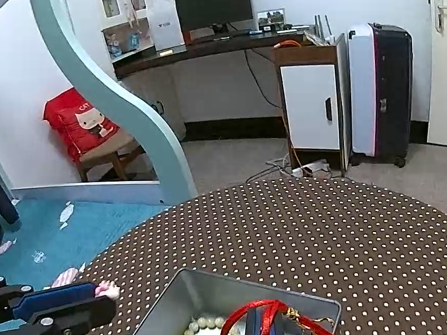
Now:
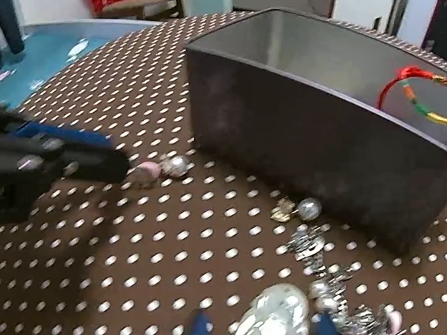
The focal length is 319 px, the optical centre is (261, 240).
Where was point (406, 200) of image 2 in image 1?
out of view
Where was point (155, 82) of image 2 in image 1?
[125, 321]
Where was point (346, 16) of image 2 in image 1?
[298, 107]
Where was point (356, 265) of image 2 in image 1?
out of view
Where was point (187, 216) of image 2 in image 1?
out of view
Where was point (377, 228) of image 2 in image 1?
out of view
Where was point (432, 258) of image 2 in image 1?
out of view
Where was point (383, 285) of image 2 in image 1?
out of view
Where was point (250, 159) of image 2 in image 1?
out of view
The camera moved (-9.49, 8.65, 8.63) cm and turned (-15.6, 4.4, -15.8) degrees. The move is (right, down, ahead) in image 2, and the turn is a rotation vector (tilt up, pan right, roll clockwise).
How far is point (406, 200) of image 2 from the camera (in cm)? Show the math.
In image 1: out of view, so can't triangulate
Estimated depth ≈ 13.1 cm
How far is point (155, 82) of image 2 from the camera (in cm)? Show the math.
In image 1: (125, 321)
Lens distortion: too large to triangulate
Estimated depth ≈ 23.1 cm
